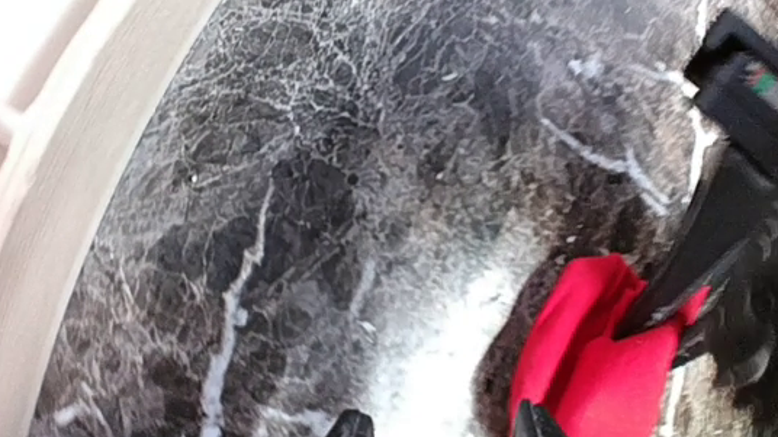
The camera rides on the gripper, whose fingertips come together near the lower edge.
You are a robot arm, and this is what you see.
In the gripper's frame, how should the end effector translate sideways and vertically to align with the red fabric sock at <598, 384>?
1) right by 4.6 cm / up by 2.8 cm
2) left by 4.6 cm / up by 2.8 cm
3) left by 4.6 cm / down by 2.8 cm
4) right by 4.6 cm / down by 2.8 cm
4)
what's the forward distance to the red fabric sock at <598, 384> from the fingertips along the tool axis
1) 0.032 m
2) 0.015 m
1)
